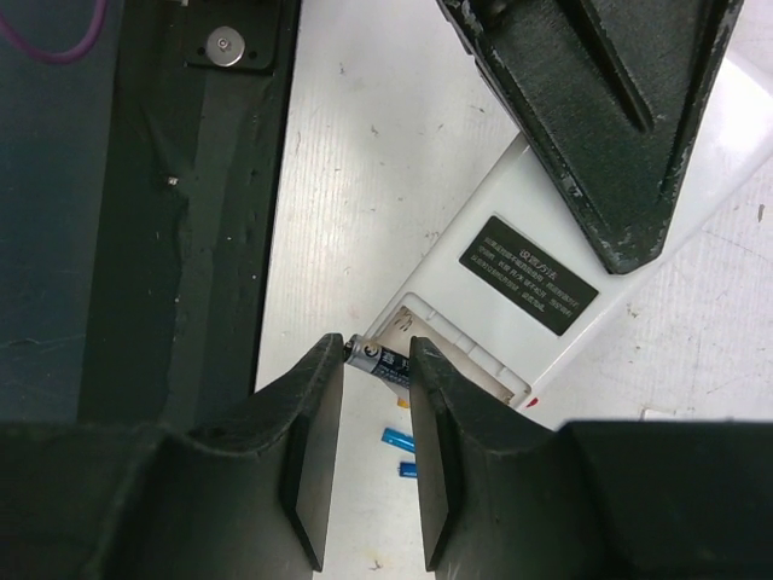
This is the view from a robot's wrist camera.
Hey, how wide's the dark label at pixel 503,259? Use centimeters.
1.7 centimeters
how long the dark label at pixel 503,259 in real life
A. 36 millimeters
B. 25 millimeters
A
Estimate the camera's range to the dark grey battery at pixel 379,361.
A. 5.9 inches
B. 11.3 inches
A
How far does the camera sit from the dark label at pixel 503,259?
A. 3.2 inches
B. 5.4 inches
B
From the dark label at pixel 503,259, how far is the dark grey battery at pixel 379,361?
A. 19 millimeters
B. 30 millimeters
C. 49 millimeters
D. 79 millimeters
C
